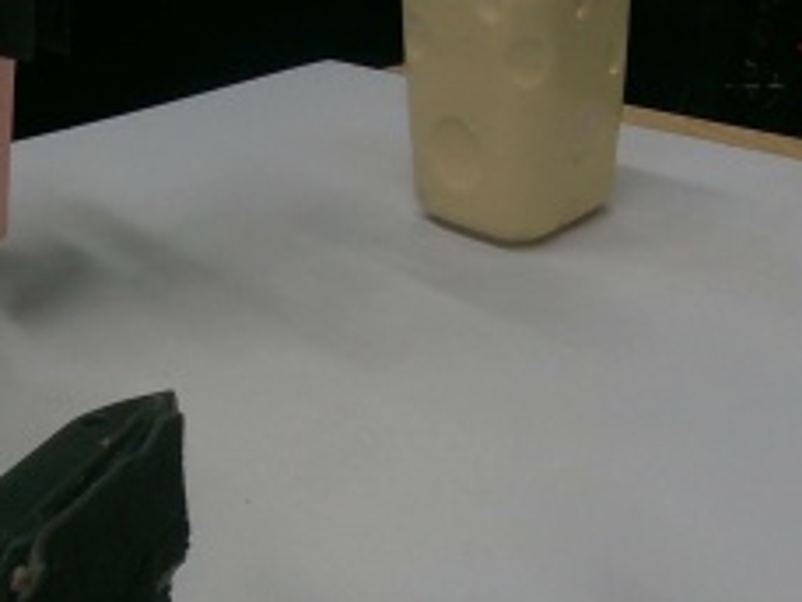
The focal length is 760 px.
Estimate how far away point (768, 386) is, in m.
0.263
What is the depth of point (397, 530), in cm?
21.9
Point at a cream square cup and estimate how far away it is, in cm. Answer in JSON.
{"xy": [513, 33], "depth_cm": 30.0}
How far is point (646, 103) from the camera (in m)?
1.607
